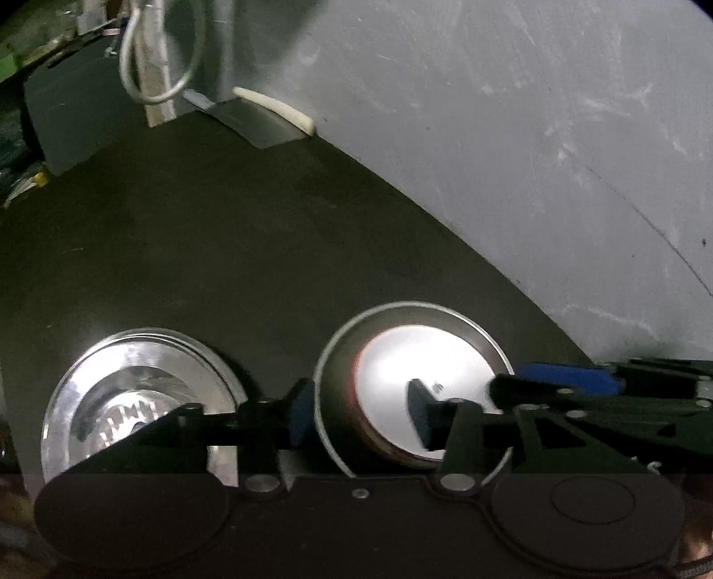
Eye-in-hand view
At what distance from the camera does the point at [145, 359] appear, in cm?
Close to 20.3 centimetres.
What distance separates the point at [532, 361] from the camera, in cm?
The depth is 27.5 centimetres.
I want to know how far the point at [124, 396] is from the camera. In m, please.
Close to 0.195 metres.
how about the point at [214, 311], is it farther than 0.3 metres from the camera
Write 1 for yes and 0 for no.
0
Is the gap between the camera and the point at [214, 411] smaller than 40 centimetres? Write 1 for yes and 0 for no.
1
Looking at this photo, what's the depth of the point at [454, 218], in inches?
13.7 inches.
